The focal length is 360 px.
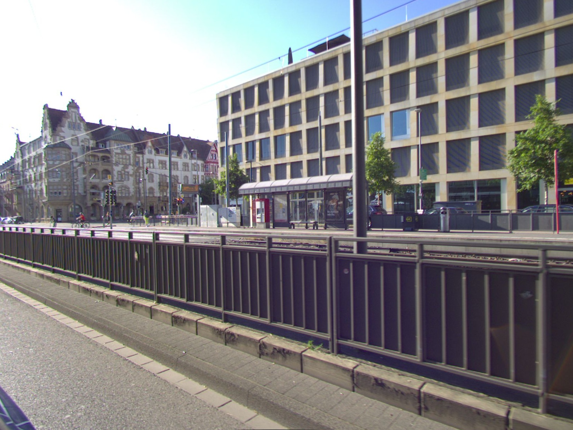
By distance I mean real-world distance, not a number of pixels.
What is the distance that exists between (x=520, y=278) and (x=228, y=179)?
126 feet

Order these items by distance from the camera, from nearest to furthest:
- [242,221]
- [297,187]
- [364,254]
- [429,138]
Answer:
[364,254]
[297,187]
[242,221]
[429,138]

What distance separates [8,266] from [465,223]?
16.9 meters

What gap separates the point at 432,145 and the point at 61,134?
72923 millimetres

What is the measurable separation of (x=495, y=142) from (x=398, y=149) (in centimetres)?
871

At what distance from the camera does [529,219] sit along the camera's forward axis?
579 inches

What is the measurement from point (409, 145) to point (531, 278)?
3268 cm

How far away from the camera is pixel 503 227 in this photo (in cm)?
1525

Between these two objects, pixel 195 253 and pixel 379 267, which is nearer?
pixel 379 267

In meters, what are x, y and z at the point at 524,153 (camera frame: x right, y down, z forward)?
(15.49, -3.88, 23.66)

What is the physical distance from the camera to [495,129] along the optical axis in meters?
31.0

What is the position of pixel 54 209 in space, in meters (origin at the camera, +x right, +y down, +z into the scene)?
(-48.25, -1.21, 73.27)

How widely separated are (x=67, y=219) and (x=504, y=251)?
3232 inches

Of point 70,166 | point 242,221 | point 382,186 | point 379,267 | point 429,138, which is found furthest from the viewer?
point 70,166

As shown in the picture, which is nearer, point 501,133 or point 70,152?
point 501,133

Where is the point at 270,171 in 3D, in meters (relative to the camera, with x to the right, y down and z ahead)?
(-2.10, -5.72, 47.84)

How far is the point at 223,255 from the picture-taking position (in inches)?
353

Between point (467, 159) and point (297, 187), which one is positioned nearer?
point (297, 187)

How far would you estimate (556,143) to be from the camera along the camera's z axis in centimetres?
2396

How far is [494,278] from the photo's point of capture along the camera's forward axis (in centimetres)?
524

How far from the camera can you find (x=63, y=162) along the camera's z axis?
7266 cm

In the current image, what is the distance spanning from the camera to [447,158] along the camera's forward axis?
33840 mm

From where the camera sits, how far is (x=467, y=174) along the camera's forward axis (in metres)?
32.5
